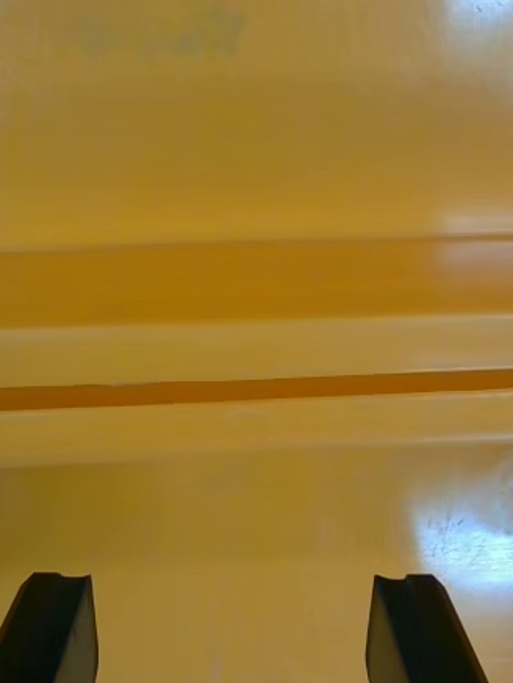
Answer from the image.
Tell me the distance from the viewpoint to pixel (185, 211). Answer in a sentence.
It's about 7.8 inches away.

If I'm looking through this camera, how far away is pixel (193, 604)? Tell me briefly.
About 10.0 inches from the camera.

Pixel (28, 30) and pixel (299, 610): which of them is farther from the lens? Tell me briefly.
Looks like pixel (299, 610).

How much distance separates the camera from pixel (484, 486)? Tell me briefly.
9.5 inches from the camera.

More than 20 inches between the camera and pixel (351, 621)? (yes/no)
No

